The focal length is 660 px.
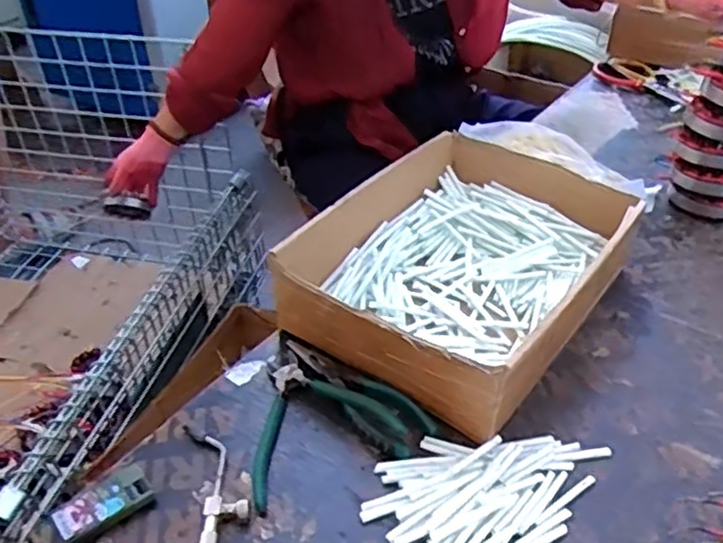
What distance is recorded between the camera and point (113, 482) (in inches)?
19.79

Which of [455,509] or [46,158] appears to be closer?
[455,509]

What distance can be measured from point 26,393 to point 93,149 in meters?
0.53

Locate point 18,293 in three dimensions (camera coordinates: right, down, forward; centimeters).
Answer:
(-72.7, 4.6, 139.4)

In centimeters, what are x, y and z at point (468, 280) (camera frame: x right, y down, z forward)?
(11.0, 1.0, 68.0)

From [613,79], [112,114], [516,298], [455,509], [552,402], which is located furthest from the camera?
[112,114]

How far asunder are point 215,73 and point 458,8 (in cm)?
41.9

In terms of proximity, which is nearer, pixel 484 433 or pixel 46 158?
pixel 484 433

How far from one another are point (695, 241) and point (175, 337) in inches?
29.97

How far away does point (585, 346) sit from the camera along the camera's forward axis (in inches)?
24.61

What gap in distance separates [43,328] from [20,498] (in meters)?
0.60

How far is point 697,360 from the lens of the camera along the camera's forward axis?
0.62 metres

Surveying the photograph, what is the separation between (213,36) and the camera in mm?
1053

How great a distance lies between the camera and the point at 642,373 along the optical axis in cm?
60.1

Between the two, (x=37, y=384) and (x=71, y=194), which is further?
(x=71, y=194)

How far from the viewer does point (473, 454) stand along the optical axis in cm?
51.6

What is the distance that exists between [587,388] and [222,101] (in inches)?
33.47

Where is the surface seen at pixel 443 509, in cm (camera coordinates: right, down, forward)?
(6.0, 17.3, 47.9)

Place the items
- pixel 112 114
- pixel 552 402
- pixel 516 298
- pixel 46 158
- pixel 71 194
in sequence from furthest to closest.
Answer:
pixel 71 194
pixel 46 158
pixel 112 114
pixel 516 298
pixel 552 402

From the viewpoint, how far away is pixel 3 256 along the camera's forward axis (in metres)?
1.57

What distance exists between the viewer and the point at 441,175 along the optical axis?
0.78 metres

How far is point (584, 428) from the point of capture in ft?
1.80

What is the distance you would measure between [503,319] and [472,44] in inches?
24.68
